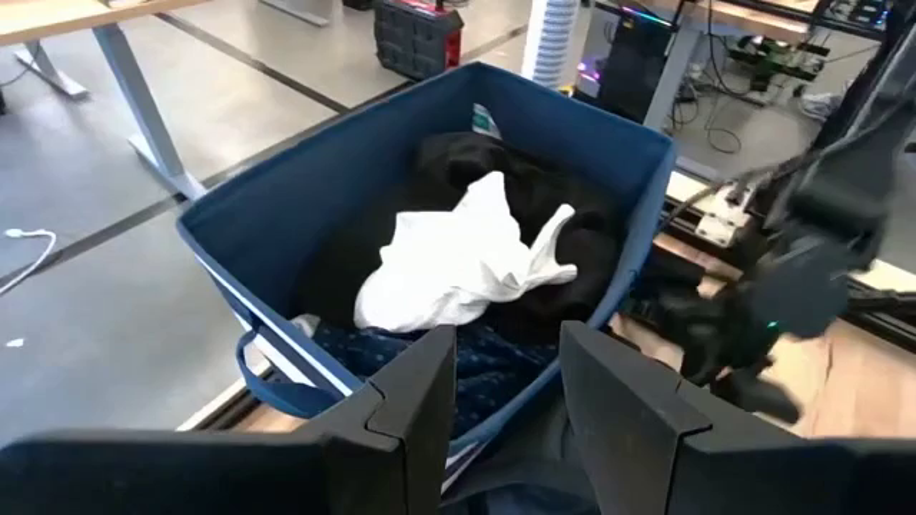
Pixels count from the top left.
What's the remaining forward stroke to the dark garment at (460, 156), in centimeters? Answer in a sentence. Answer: The remaining forward travel before the fingers are even with the dark garment at (460, 156) is 37.4cm.
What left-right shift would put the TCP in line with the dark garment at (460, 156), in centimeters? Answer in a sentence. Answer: The lateral offset of the dark garment at (460, 156) from the gripper fingertips is 1.3cm to the left.
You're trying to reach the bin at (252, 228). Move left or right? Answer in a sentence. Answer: Relative to the gripper, the bin at (252, 228) is on the left.
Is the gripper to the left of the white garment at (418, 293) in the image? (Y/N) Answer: N.
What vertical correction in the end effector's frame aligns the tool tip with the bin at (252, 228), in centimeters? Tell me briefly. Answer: Shift 5.5cm down.
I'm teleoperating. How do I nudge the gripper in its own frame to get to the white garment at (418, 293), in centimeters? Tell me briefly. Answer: Shift 4.7cm to the left, 10.5cm down and 26.4cm forward.
